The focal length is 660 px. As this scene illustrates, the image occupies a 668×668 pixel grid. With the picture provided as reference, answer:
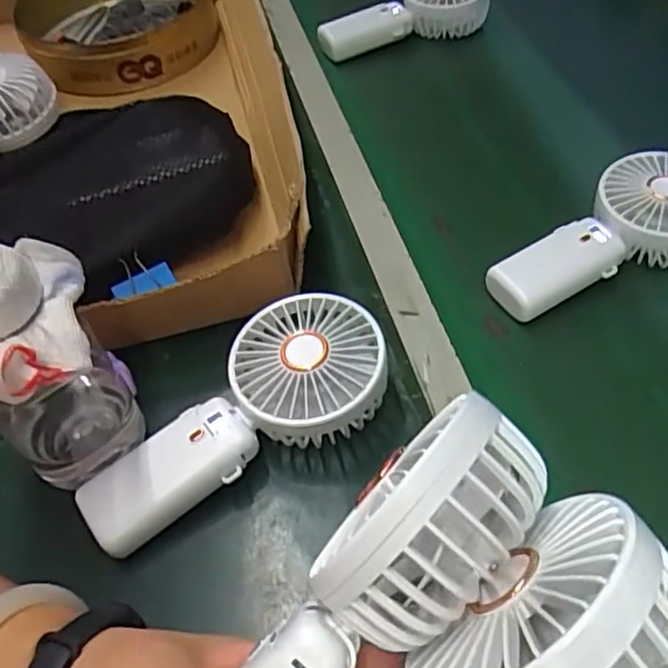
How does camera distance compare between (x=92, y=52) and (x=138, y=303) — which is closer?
(x=138, y=303)

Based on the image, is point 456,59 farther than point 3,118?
Yes

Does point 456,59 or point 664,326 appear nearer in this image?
point 664,326

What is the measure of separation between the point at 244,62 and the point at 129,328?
0.285 meters

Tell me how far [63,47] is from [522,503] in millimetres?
563

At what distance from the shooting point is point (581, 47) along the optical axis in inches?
28.08

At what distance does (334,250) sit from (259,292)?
0.076 meters

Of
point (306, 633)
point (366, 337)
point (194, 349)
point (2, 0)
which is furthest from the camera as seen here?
point (2, 0)

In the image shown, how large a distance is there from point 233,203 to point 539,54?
437 mm

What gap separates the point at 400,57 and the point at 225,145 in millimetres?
295

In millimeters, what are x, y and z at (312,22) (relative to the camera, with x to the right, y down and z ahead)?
(-34, -495, 1046)

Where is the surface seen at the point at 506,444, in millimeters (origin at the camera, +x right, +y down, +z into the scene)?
(56, 36, 210)

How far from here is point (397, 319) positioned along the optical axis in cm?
44.2

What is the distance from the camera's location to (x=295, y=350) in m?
0.374

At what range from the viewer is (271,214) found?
493 mm

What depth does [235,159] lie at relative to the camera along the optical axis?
486 millimetres

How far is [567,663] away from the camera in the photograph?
6.39 inches

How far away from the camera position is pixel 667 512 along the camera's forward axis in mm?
448

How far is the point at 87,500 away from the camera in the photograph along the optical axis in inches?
13.82

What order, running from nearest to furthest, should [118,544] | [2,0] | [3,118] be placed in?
[118,544], [3,118], [2,0]

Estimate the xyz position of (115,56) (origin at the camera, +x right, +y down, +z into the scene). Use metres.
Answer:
(-0.189, -0.241, 0.576)

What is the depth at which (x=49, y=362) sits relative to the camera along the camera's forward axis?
0.288 metres

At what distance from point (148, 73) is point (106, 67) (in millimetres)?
37
